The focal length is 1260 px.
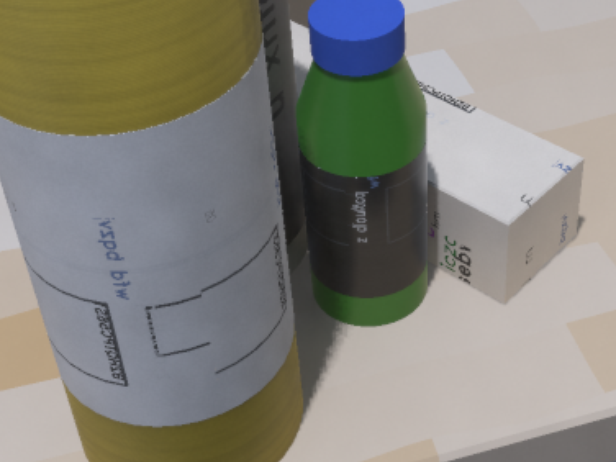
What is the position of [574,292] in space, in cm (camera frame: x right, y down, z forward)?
(9.8, 2.3, 46.0)

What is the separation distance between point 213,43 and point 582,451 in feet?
0.69

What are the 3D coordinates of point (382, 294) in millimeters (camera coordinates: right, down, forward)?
(26, 22, 443)

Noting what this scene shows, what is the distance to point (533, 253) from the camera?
457 millimetres

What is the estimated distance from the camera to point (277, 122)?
0.43 meters

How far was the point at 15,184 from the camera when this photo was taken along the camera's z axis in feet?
1.07

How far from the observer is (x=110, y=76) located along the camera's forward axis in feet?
0.95

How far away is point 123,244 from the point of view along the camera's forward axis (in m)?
0.33

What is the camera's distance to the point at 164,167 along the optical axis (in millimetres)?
312

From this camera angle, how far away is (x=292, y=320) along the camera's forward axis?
39.6 cm

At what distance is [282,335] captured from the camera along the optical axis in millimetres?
385

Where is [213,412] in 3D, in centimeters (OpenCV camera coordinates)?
(-2.8, 5.4, 37.7)

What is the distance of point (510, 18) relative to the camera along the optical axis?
59.3 centimetres
